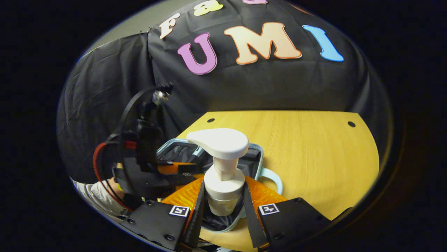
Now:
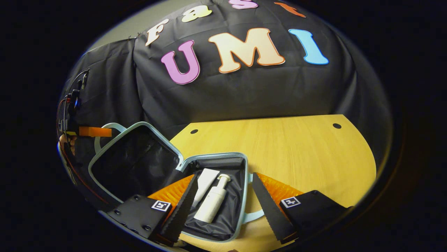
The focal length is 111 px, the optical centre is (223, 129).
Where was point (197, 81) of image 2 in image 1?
[214, 71]
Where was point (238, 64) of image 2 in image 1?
[255, 56]
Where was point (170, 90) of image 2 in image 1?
[188, 80]
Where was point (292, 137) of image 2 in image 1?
[307, 131]
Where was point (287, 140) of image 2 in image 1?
[302, 134]
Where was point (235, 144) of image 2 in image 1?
[251, 135]
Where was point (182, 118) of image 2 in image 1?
[199, 107]
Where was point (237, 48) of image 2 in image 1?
[253, 41]
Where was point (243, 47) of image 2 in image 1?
[259, 40]
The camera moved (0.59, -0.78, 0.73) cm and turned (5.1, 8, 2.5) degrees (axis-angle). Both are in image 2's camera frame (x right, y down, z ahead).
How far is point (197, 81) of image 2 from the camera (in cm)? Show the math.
Same point in image 1: (214, 71)
Lens distortion: too large to triangulate
Estimated depth ≈ 63.3 cm
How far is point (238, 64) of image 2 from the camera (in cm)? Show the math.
Same point in image 1: (255, 56)
Lens distortion: too large to triangulate
Estimated depth ≈ 51.1 cm
